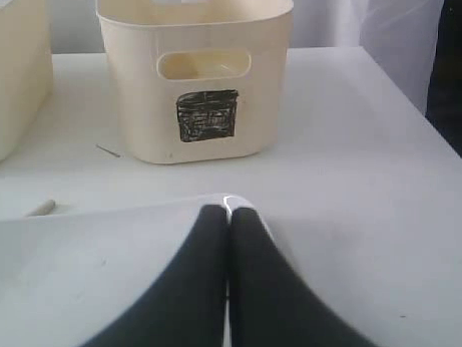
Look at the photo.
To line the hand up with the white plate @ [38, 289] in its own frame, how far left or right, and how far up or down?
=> Aligning the claw with the white plate @ [38, 289] in the gripper's own frame takes 4.9 in left and 6.4 in down.
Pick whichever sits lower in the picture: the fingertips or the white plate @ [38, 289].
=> The white plate @ [38, 289] is lower in the picture.
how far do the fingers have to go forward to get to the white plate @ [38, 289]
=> The white plate @ [38, 289] lies ahead of the gripper tips, along the gripper axis, by 6.8 in.
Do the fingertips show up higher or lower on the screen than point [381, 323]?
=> The fingertips are higher in the image.
